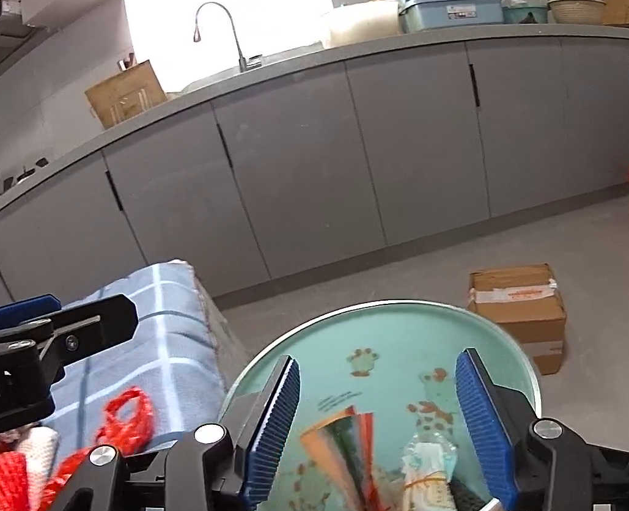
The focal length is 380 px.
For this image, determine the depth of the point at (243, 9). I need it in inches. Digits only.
55.3

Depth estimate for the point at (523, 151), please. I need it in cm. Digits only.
116.7

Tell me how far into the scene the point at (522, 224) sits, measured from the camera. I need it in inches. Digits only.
51.2

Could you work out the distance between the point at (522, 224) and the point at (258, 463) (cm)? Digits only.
148.1

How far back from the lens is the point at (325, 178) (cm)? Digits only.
119.4

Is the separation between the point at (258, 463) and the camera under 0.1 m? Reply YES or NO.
YES

